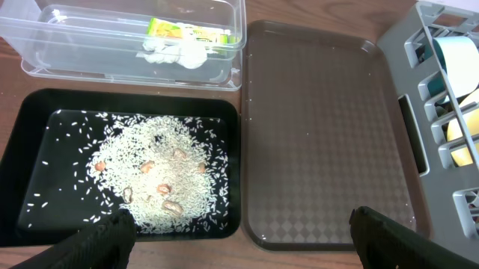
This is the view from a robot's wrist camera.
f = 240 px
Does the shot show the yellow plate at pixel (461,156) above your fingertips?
Yes.
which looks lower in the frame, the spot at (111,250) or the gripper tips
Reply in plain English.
The spot at (111,250) is lower in the frame.
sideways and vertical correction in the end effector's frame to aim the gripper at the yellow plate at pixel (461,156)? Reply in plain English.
The gripper should go 0.314 metres to the right and 0.107 metres down.
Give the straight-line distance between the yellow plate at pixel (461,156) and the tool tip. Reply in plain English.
About 0.400 metres straight-line.
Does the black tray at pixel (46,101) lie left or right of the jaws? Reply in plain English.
That's left.
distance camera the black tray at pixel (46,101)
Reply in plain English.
Roughly 0.321 metres.
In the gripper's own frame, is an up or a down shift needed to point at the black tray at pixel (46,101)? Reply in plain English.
In the gripper's frame, the vertical direction toward the black tray at pixel (46,101) is down.
